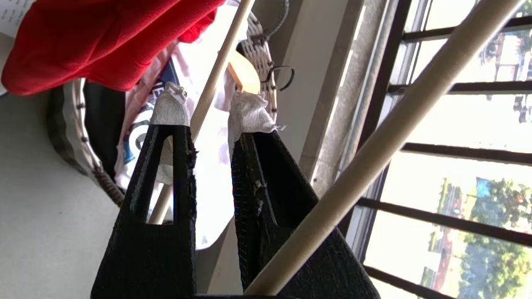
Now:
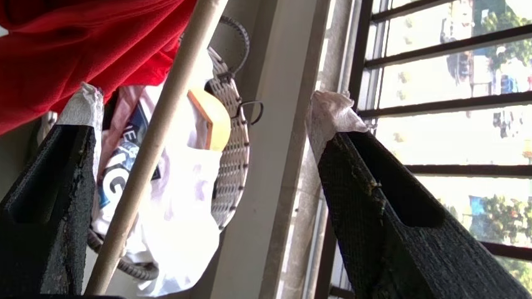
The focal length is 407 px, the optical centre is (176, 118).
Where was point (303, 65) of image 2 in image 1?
[337, 33]
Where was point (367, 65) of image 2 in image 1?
[405, 38]
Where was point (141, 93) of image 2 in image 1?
[174, 50]
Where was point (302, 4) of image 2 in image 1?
out of view
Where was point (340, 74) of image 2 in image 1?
[374, 45]
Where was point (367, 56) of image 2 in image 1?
[406, 29]
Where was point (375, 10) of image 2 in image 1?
out of view
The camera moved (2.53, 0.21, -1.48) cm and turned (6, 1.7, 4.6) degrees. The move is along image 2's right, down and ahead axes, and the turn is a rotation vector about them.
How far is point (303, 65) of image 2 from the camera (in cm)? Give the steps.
In image 1: (337, 33)
Lens distortion: small
With the camera's turn undone = (337, 33) rotated by (-6, -1.7, -4.6) degrees = (315, 66)
Disparity in x = 315 - 303 = 12 px
Pixels from centre = 315 - 176 = 139 px
Depth = (focal length * move right - pixels from centre * move ahead) / disparity = (407 * 2.53 - 139 * (-1.48)) / 12 = (1029.71 - (-205.72)) / 12 = 1235.43 / 12 = 103.0 cm
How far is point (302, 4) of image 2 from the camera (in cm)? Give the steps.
In image 1: out of view, so can't triangulate
Estimated depth ~ 111.5 cm
